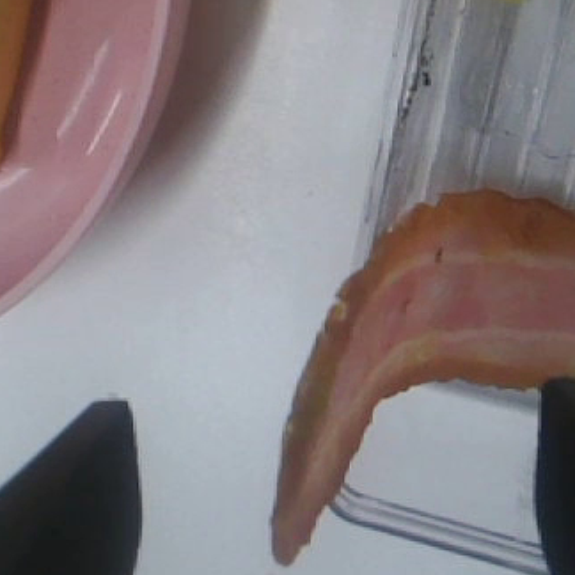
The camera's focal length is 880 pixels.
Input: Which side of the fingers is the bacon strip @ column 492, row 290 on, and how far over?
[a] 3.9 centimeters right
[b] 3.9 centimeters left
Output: [a] 3.9 centimeters right
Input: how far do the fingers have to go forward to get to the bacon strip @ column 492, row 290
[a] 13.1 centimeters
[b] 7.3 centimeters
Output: [b] 7.3 centimeters
